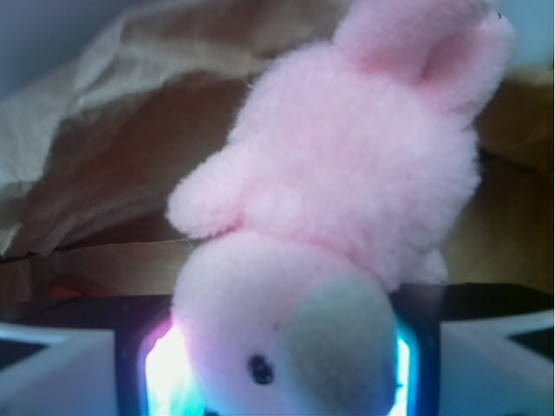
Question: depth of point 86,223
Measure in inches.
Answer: 5.7 in.

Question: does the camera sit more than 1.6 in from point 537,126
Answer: yes

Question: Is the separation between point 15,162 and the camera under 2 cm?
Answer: no

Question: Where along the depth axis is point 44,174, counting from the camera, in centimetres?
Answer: Around 6.2 cm.

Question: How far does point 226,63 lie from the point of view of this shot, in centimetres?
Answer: 7.0 cm from the camera.

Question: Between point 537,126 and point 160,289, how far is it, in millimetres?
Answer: Somewhere around 166 mm.

